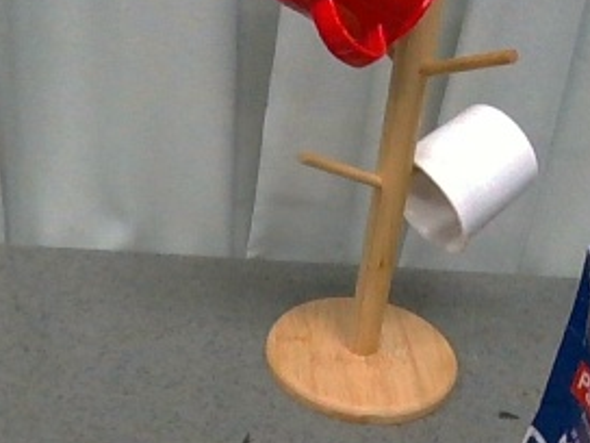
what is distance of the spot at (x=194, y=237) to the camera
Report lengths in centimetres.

70.8 centimetres

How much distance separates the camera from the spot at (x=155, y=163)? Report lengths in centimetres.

67.9 centimetres

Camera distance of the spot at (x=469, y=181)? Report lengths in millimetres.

530 millimetres

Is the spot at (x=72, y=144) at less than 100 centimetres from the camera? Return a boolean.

True

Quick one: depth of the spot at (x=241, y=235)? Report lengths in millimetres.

713 millimetres

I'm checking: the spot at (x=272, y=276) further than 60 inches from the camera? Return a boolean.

False

